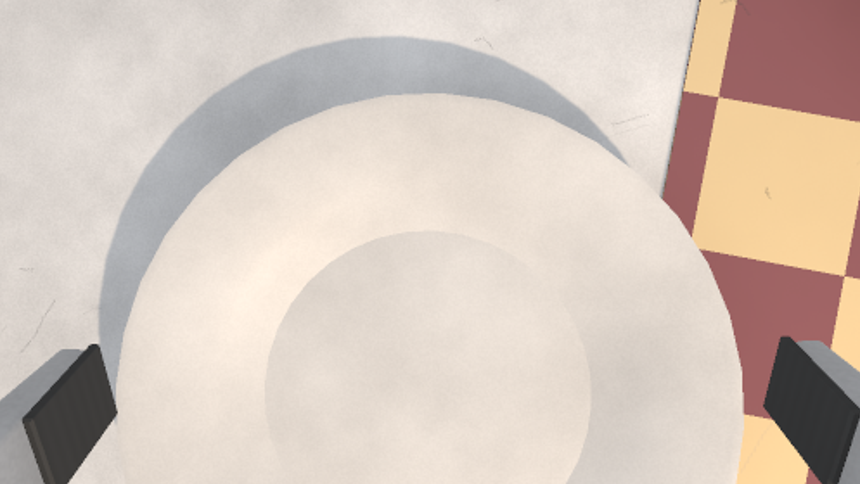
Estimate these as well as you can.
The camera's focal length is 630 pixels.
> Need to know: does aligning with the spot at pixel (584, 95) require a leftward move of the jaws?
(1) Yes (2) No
(2) No
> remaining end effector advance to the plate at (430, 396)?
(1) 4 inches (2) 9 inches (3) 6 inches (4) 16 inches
(1) 4 inches
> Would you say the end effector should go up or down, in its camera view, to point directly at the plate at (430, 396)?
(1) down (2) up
(1) down
